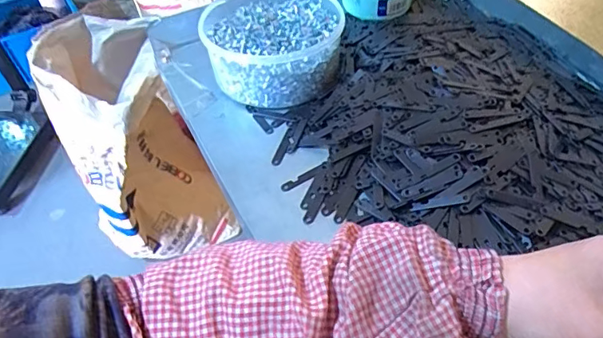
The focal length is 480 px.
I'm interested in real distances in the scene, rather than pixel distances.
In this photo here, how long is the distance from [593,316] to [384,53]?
37.1cm

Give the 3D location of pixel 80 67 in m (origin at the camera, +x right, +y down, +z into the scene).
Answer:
(-0.532, -0.245, 1.207)

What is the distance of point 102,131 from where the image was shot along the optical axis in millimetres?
1010

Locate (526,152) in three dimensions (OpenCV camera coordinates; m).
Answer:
(0.196, -0.014, 0.412)

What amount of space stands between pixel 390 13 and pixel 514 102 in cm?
22.0

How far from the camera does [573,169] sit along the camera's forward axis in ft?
1.356

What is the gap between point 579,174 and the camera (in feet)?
1.348

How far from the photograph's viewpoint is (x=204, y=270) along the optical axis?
310mm

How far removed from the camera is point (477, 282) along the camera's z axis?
0.270m

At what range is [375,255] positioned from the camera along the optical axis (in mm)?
290

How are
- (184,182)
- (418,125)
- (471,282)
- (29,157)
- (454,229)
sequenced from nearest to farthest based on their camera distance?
1. (471,282)
2. (454,229)
3. (418,125)
4. (184,182)
5. (29,157)

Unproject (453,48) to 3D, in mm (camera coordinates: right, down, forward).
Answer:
(171, -136, 538)

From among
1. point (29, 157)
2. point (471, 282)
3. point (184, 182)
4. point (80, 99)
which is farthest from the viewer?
point (29, 157)

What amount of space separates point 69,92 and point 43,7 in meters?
1.233

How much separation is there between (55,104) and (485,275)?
99.5 centimetres

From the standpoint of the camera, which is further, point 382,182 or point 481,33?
point 481,33

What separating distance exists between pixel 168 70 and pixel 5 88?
1471mm

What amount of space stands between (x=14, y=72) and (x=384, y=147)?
1664 mm

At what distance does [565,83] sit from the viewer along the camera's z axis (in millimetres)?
495

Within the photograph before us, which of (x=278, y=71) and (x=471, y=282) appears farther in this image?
(x=278, y=71)

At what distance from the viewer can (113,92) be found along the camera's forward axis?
118.2 cm

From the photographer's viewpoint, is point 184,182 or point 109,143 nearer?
point 109,143

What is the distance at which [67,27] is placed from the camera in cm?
116.1
